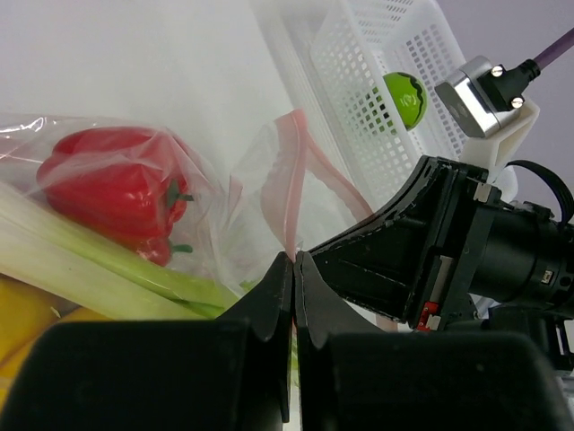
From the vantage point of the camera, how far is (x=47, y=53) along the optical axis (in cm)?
28.6

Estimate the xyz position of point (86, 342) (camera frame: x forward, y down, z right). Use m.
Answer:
(0.033, 0.012, -0.020)

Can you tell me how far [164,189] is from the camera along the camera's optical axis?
0.870 feet

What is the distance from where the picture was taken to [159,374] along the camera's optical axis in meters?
0.031

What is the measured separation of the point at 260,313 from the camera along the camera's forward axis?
0.273 feet

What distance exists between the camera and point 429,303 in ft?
0.640

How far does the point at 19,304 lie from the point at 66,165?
0.092m

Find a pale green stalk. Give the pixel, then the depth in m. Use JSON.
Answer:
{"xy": [92, 257], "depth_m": 0.212}

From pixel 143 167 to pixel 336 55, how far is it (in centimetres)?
29.5

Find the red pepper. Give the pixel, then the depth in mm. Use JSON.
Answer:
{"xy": [117, 184], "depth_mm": 233}

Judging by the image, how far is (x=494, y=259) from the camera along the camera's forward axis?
0.193 meters

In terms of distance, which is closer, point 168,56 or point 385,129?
point 168,56

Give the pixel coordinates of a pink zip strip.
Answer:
(291,171)

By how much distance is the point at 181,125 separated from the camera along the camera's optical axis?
0.343 metres

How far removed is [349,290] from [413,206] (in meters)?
0.064

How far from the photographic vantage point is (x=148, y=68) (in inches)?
13.29

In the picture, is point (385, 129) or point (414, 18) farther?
point (414, 18)

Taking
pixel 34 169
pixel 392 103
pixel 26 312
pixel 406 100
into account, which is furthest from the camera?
pixel 406 100

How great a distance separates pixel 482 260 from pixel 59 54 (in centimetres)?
35.6

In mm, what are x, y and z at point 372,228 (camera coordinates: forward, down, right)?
(210, 7, 49)
